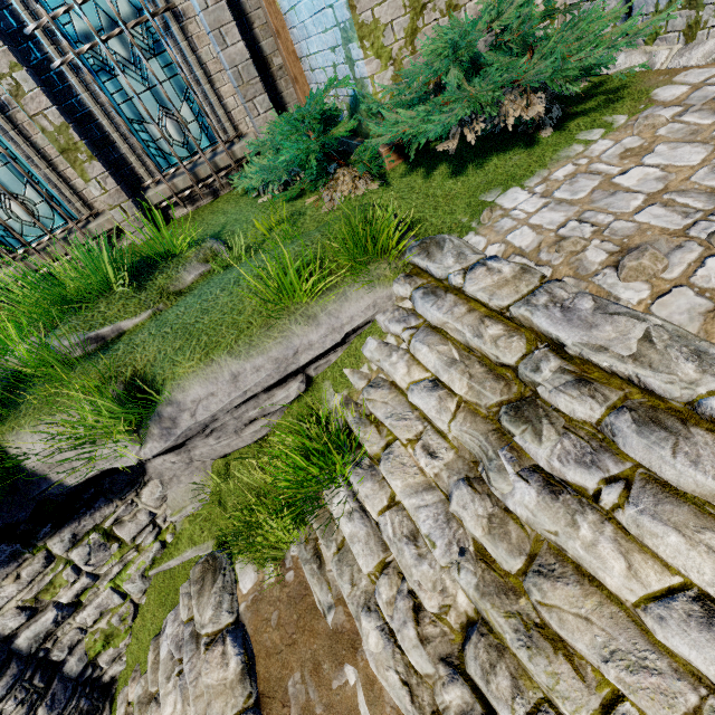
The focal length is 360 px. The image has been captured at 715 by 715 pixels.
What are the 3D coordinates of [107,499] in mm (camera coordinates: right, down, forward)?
(-3206, 1829, 4590)

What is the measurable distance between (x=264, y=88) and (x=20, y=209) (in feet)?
15.5

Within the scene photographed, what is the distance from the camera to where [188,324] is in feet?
13.2

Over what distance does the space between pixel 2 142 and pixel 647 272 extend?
8.78 metres

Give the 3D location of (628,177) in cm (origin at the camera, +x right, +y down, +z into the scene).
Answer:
(241, -160, 317)

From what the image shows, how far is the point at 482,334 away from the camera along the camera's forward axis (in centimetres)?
304

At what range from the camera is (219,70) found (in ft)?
20.1

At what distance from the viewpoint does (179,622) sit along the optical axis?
4441mm

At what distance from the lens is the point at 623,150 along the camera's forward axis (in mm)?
3387

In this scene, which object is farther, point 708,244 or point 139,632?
point 139,632

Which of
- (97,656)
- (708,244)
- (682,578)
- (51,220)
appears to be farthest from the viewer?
(51,220)

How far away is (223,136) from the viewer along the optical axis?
6.66m

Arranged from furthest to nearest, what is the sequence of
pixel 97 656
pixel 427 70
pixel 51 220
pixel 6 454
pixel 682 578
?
pixel 51 220
pixel 97 656
pixel 6 454
pixel 427 70
pixel 682 578

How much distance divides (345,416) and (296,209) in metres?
3.38

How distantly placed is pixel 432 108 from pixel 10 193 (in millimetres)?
6754

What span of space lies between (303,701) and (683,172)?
555cm

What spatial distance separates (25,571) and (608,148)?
7.92 m

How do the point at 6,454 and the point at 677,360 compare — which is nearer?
the point at 677,360

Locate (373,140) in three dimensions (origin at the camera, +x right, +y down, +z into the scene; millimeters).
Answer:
(172, -2311, 3803)

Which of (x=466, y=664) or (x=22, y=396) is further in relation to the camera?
(x=22, y=396)

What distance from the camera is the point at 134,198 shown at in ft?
21.5

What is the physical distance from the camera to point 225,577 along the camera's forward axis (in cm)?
421

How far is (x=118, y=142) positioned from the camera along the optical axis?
6.08 metres
